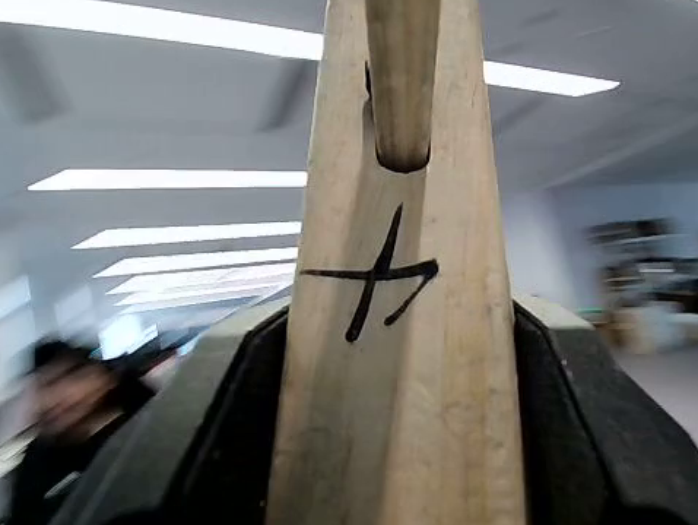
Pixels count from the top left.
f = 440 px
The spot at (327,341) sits 7.7 centimeters from the camera.
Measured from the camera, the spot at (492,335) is 7.2 centimeters away.
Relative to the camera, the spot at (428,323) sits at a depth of 7.4 centimeters.
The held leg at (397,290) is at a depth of 7.7 centimeters.
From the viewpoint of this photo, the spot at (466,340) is 7.2 centimeters away.
